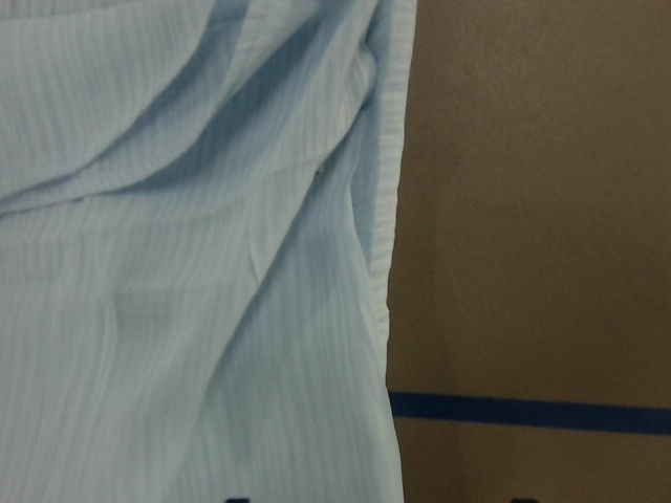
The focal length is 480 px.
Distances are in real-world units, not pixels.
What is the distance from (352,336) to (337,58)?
10.8 centimetres

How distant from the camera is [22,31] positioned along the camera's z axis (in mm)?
213

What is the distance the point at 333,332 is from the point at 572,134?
4.64 inches

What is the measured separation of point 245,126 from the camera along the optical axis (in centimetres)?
19.6

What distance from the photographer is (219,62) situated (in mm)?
201

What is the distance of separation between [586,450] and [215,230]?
0.534 ft

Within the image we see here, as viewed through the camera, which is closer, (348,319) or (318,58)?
(348,319)

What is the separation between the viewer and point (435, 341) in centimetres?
18.5

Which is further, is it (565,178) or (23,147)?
(23,147)

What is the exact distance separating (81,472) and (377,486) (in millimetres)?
119

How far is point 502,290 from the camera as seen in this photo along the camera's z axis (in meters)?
0.184

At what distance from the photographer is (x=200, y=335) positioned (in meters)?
0.190

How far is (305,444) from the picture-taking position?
18.2cm

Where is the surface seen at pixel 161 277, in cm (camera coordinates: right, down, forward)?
(-7.1, 1.1, 19.6)

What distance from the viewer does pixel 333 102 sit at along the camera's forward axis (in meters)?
0.188

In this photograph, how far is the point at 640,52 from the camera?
185mm

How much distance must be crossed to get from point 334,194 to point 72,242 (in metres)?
0.112

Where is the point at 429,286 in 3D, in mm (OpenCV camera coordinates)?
(36, 14, 187)

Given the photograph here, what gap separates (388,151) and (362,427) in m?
0.102

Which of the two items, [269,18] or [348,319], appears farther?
[269,18]

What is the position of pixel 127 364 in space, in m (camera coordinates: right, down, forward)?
(-0.084, 0.046, 0.194)
